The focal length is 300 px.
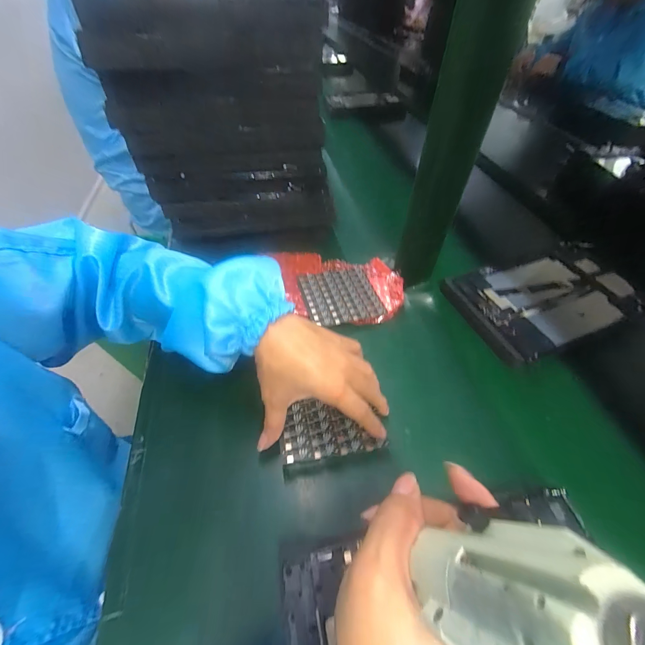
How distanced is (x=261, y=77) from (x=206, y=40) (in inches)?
2.37

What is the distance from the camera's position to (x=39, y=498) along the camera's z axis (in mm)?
216

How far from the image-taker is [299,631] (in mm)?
201

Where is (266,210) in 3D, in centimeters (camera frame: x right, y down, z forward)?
(-8.2, -16.3, 43.5)

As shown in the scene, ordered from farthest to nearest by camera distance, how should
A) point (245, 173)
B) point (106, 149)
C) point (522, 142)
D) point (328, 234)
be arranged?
point (522, 142)
point (106, 149)
point (328, 234)
point (245, 173)

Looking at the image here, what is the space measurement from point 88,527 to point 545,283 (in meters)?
0.588

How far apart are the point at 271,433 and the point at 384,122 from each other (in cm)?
103.8

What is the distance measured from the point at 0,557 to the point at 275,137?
0.457 meters

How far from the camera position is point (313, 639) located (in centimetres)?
19.8

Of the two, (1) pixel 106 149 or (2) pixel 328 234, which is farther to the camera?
(1) pixel 106 149

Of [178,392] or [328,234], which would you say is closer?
[178,392]

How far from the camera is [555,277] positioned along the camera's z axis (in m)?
0.429

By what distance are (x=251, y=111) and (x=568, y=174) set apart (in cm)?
68.3

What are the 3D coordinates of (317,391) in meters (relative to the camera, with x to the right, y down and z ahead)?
(-0.004, 0.059, 0.253)

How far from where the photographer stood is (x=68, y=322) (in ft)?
0.904

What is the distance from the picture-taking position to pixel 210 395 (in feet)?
1.080

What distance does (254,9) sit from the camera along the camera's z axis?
30.7 centimetres

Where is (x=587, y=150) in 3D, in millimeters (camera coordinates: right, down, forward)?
(571, -371, 641)

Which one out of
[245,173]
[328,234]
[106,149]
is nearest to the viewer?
[245,173]

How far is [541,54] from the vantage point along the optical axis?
106.3 centimetres

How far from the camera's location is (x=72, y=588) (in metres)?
0.222

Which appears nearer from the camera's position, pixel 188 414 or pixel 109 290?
pixel 109 290

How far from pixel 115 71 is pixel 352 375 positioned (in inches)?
15.24
